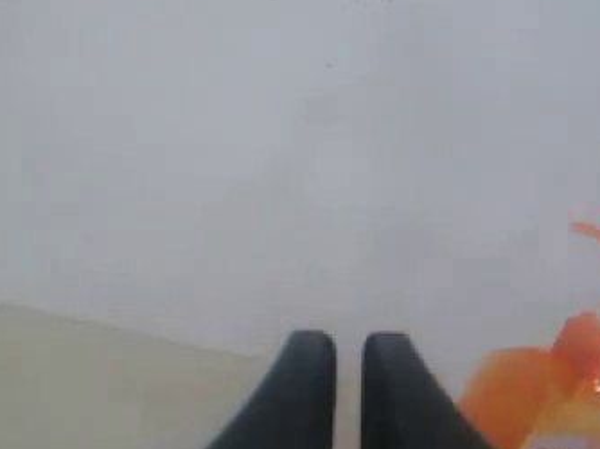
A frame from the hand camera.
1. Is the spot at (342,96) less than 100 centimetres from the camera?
Yes
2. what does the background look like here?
a plain, pale greyish-white surface
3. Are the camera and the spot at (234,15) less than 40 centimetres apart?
No
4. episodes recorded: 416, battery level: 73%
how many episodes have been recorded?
416 episodes
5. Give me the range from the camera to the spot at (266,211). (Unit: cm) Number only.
74.6
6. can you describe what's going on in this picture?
it's a blurry view with two dark gripper fingers pointing up from the bottom edge. most of the background is plain pale grey, with a beige area at the lower left. at the right edge there's something bright orange and red, partly cut off, and it's too blurry to say what it is.
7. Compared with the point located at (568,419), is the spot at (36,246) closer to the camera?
No
